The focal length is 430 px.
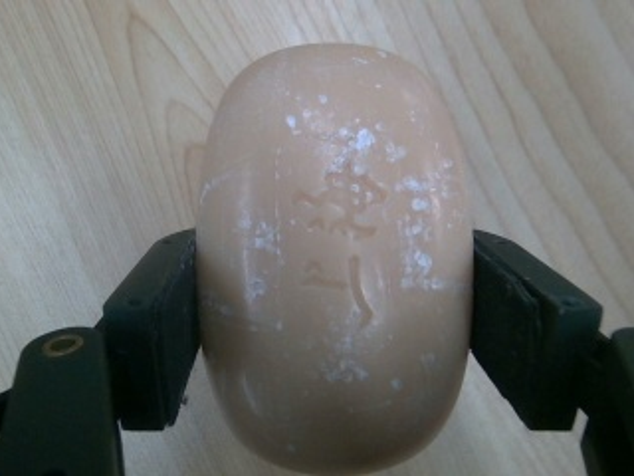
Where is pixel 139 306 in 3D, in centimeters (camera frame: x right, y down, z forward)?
(-2.7, 1.1, 6.5)

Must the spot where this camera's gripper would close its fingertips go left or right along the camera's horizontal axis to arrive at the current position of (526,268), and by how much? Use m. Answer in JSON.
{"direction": "right", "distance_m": 0.034}

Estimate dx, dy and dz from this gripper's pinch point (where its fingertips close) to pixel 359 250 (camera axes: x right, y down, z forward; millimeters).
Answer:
(4, -4, -36)

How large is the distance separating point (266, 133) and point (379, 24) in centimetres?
7.7

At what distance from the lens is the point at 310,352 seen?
76mm

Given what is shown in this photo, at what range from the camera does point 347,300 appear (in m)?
0.076

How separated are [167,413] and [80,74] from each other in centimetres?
11.4

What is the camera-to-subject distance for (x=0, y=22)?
5.21 inches

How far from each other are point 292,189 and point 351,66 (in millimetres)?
28

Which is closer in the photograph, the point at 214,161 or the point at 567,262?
the point at 214,161

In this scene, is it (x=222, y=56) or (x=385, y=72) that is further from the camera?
(x=222, y=56)

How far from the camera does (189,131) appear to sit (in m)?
0.131

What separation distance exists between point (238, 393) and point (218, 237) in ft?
0.097

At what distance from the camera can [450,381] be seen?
0.082 meters

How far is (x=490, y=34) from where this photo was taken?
0.134m

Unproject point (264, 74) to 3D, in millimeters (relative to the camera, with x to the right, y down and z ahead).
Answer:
(-10, -32, 85)

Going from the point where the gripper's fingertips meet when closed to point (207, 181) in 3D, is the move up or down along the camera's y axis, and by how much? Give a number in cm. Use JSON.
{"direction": "up", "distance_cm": 1.8}

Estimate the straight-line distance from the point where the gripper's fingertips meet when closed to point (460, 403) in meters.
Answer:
0.059

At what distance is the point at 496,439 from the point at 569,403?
65 millimetres

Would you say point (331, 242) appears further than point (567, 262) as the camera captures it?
No

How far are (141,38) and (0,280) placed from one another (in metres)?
0.087

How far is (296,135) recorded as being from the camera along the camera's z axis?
78 millimetres

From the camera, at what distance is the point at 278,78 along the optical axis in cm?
8.3

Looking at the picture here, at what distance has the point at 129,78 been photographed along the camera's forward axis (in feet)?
0.432

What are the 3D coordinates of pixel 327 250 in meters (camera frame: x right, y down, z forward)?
(0.002, 0.002, 0.076)
